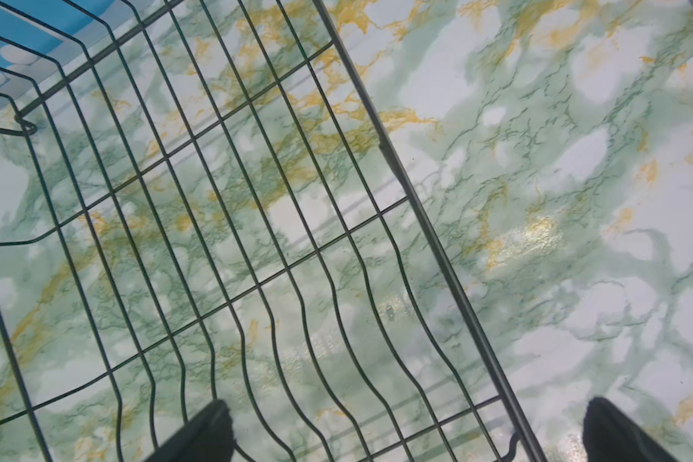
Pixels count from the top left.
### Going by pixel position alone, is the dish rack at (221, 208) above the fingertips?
yes

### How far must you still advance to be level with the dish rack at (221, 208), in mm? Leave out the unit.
196

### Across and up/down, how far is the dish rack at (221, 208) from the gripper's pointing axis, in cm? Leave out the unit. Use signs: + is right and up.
[-14.3, -3.7]

